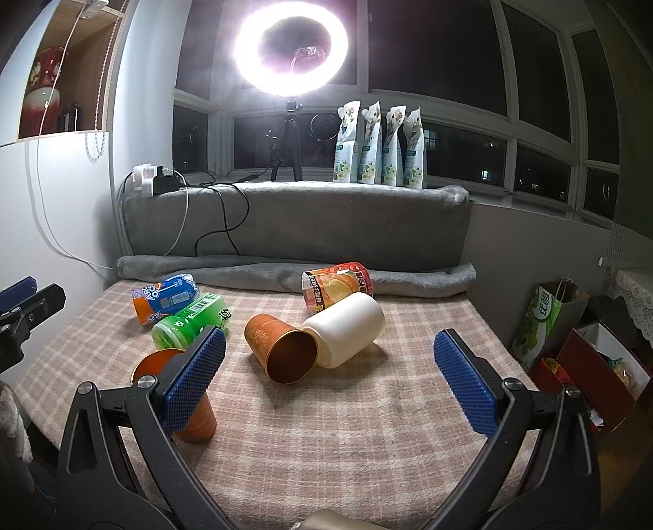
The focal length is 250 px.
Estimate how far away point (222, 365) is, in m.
0.295
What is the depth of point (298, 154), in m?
0.544
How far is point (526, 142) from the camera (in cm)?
102.4
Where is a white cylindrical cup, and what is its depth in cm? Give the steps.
Pixel: (352, 323)
Endpoints: (332, 306), (358, 352)
Size in the image = sqrt((358 - 332)^2 + (352 - 306)^2) = 53 px
True size: about 6.7 cm
Depth = focal length * true size / size in the image = 250 * 6.7 / 53 = 31.6 cm
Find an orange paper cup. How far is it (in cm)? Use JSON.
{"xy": [286, 352], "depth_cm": 30.7}
